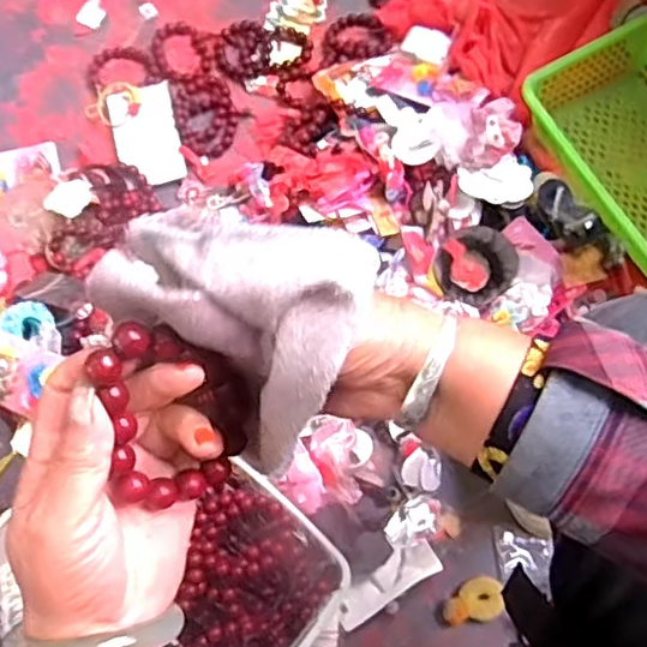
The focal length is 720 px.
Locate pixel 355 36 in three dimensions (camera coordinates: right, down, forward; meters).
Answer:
(0.050, -0.391, 1.021)

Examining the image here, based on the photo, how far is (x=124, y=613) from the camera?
30.6 centimetres

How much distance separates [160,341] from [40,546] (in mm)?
94

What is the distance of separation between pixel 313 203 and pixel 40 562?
64.6cm

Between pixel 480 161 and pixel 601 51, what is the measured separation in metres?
0.28

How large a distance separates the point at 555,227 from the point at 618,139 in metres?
0.21

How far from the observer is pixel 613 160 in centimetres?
95.0

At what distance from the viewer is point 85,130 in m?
0.98

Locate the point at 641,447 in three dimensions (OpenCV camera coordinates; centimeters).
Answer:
(13.8, 5.4, 29.6)

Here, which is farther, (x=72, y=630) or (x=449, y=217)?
(x=449, y=217)

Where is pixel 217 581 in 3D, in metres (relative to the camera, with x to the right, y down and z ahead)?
(-0.102, 0.258, 0.698)

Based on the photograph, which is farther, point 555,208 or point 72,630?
point 555,208

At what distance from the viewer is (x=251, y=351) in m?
0.30

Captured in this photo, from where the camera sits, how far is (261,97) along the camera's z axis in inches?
38.94

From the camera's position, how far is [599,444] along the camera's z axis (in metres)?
0.30

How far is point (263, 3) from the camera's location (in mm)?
1047

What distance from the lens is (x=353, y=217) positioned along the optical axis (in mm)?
884

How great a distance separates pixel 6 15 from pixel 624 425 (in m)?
1.05

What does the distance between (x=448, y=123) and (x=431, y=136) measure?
0.03 m

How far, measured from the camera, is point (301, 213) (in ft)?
2.88
